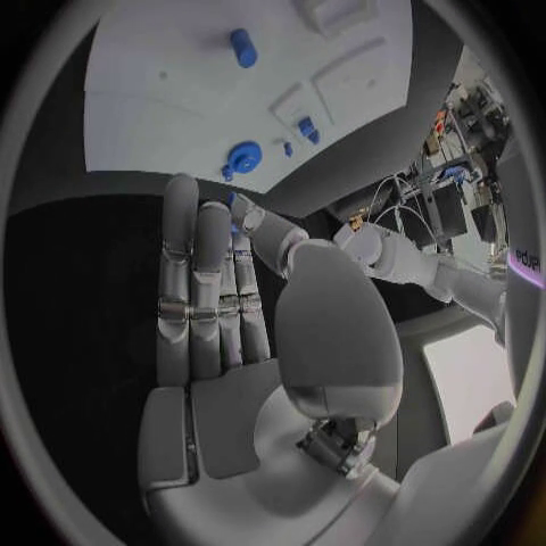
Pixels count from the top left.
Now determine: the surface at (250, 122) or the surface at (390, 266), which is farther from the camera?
The surface at (390, 266) lies farther out.

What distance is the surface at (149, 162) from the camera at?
Roughly 6.5 in from the viewpoint.

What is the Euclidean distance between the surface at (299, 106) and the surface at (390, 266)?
roughly 14.2 in

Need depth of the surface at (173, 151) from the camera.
That's 6.8 in.

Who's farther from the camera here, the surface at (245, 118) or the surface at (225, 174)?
The surface at (225, 174) is deeper.

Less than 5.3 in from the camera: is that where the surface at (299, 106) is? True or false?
False

